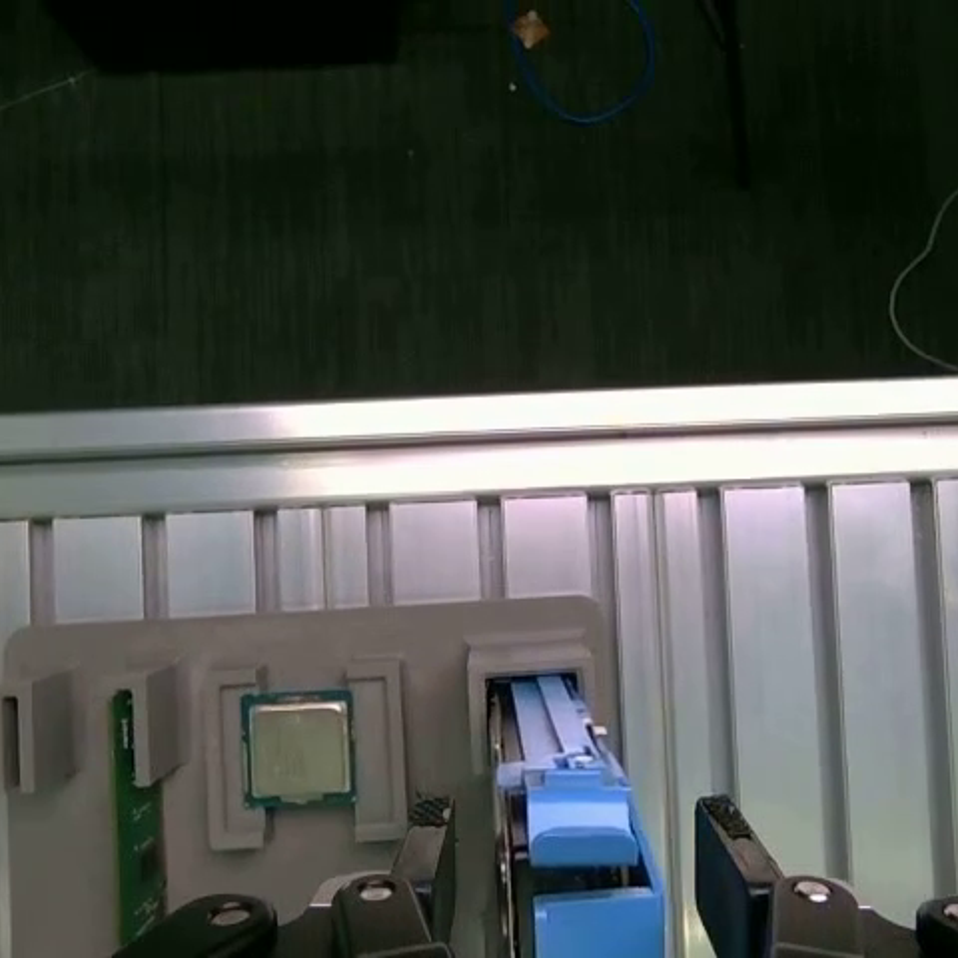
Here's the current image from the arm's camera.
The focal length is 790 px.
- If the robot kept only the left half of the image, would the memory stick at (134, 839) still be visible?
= yes
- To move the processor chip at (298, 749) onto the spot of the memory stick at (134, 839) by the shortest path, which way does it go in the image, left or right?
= left
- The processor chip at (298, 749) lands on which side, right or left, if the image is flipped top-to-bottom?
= left
